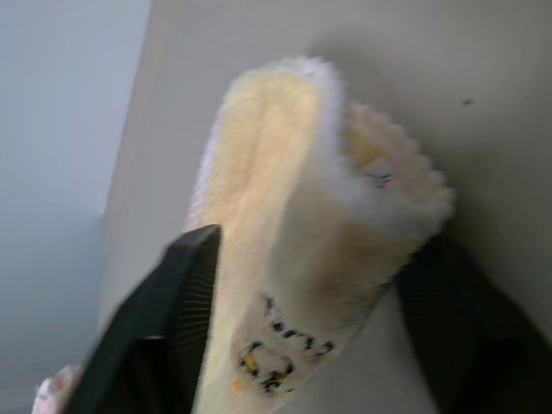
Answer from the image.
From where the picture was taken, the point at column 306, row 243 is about 3.1 inches away.
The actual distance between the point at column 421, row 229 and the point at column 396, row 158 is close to 0.8 inches.
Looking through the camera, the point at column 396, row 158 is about 3.2 inches away.
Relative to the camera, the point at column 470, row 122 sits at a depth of 3.0 inches.
